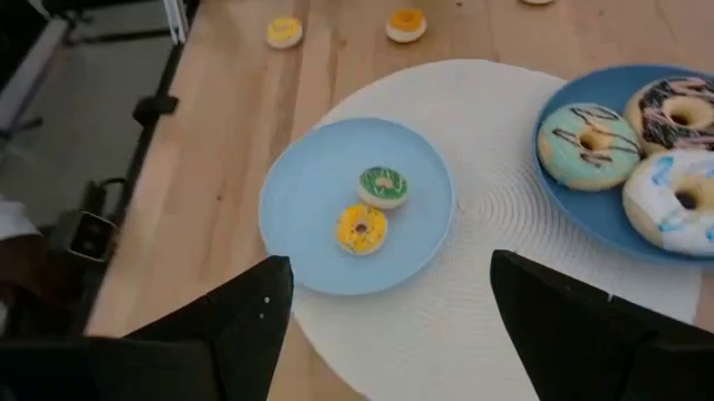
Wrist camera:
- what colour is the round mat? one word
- White
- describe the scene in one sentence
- A black gripper hovers over a wooden table with a white round mat, a light blue plate holding two tiny donuts, and a darker blue dish of larger donuts.
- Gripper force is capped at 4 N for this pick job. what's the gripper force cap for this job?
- The gripper force cap is 4 N.
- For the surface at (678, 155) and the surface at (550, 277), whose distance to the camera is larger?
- The surface at (678, 155)
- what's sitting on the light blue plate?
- A tiny green donut and a tiny yellow donut are on the light blue plate.
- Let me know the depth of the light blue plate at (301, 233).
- 34.9 cm
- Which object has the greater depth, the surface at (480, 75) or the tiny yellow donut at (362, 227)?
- The surface at (480, 75)
